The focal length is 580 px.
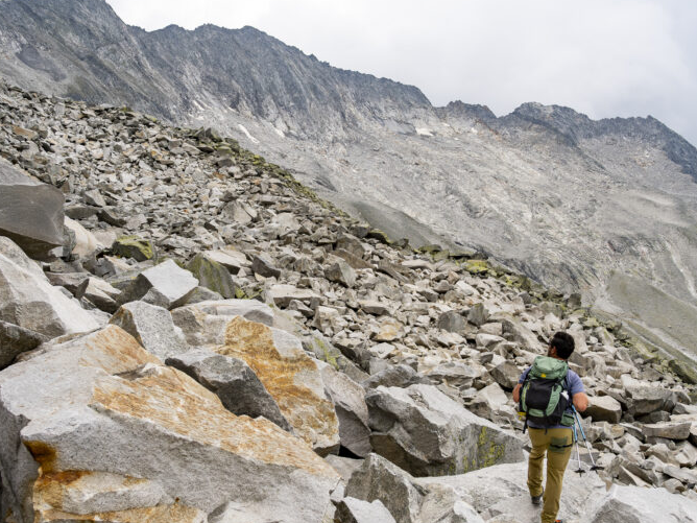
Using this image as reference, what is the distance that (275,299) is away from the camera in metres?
14.0

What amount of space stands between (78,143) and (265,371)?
19817mm

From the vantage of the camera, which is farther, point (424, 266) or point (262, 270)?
point (424, 266)

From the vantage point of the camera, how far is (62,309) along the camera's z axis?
6.19m

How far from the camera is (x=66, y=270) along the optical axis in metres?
10.9

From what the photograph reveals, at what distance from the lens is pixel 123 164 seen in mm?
22581

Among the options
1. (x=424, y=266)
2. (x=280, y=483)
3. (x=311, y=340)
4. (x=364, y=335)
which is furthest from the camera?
(x=424, y=266)

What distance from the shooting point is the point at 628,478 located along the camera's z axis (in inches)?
377

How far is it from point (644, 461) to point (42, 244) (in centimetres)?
1174

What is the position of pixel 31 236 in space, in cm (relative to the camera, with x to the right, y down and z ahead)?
(-585, -46, 1027)

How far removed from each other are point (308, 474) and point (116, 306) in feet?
19.0

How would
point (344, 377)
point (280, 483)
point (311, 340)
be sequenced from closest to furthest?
point (280, 483) < point (344, 377) < point (311, 340)

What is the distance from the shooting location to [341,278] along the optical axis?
1700cm

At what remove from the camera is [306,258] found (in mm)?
17285

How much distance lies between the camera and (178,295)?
9306 mm

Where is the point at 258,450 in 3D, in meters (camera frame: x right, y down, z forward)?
(-0.74, 1.53, 4.61)

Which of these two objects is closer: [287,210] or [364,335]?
[364,335]

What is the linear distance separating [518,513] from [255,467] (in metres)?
4.06

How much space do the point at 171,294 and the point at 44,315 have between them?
11.4ft

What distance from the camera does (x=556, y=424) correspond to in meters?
6.83

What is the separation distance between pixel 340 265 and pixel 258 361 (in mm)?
10485

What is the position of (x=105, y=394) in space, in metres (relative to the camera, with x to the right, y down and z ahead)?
(-1.80, 0.98, 4.14)

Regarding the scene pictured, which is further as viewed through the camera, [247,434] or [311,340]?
[311,340]
